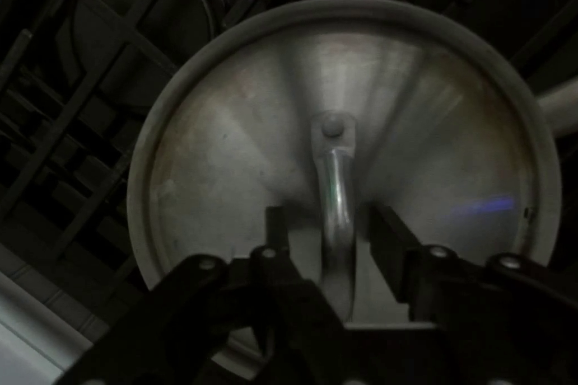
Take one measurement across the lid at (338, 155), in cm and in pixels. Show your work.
Physical size ≈ 17.6 cm
Edge pixels: (145, 121), (560, 195)
Apparent size = √((560 − 145)² + (195 − 121)²) = 422 px
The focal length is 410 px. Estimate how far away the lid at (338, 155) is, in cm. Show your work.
Distance = focal length × physical size / apparent size = 410 × 17.6 / 422 = 17.1 cm
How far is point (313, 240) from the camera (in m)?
0.171
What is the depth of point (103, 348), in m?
0.087
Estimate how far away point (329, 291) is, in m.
0.155
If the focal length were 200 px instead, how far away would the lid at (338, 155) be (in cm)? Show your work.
Distance = focal length × physical size / apparent size = 200 × 17.6 / 422 = 8.3 cm
